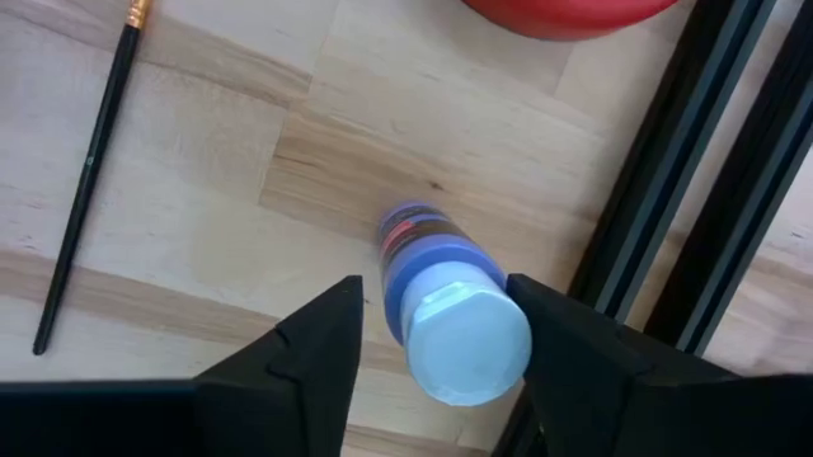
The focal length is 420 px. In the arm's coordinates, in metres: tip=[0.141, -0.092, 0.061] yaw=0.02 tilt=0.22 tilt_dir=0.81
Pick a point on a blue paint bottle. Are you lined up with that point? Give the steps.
Blue paint bottle: at (419, 241)
Spot straight below the gripper: (443, 295)
Offset right in the image ≈ -0.006 m
Offset up in the image ≈ 0.014 m
Image right, in the arm's axes = (cos(yaw), sin(yaw)) = (cos(0.02), sin(0.02)) = (1.000, 0.020)
Image up, in the arm's axes = (-sin(yaw), cos(yaw)) = (-0.020, 1.000)
Move = offset right × image right + offset up × image up = -0.006 × (1.000, 0.020) + 0.014 × (-0.020, 1.000) = (-0.006, 0.014) m
Target = tip + move = (0.141, -0.092) + (-0.006, 0.014) = (0.135, -0.078) m
Distance to move = √((-0.006)² + 0.014²) = 0.015 m
Lined up (within 0.02 m)? 0.015 < 0.02, so yes
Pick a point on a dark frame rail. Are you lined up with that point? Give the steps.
Dark frame rail: at (720, 222)
Spot straight below the gripper: (443, 295)
Offset right in the image ≈ 0.154 m
Offset up in the image ≈ 0.002 m
Image right, in the arm's axes = (cos(yaw), sin(yaw)) = (cos(0.02), sin(0.02)) = (1.000, 0.020)
Image up, in the arm's axes = (-sin(yaw), cos(yaw)) = (-0.020, 1.000)
Move = offset right × image right + offset up × image up = 0.154 × (1.000, 0.020) + 0.002 × (-0.020, 1.000) = (0.154, 0.005) m
Target = tip + move = (0.141, -0.092) + (0.154, 0.005) = (0.295, -0.087) m
Distance to move = √(0.154² + 0.005²) = 0.154 m
Lined up (within 0.02 m)? 0.154 ≥ 0.02, so no
